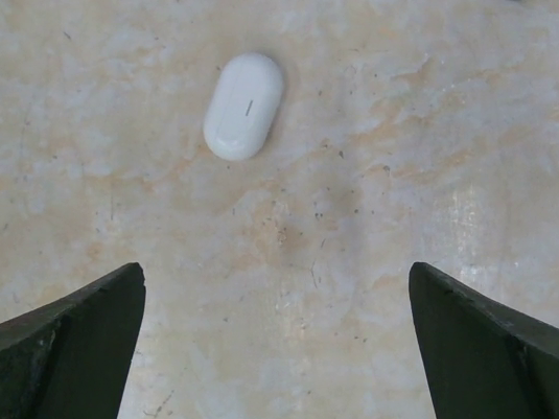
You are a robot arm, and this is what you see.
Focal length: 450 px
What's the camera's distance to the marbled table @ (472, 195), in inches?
Around 10.7 in.
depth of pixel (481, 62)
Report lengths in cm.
26.9 cm from the camera.
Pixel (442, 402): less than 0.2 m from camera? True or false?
True.
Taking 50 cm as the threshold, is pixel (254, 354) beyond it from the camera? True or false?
False.
